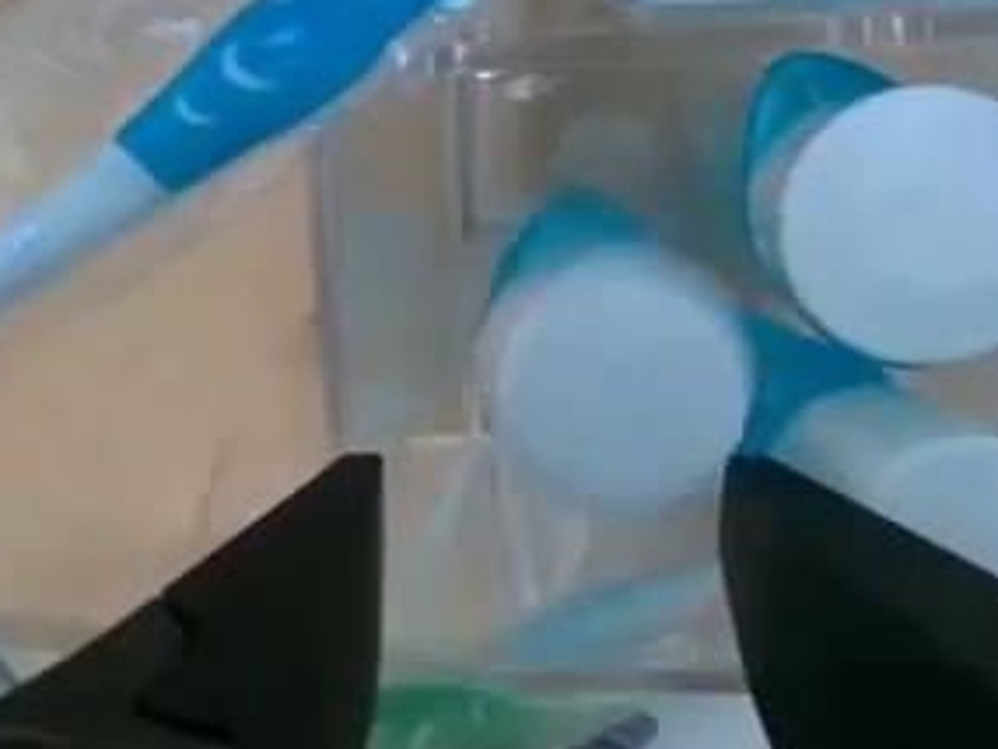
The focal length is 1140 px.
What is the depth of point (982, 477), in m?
0.102
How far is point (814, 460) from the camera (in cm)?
10.9
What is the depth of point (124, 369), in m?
0.202
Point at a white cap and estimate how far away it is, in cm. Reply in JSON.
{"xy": [919, 194], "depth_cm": 9.6}
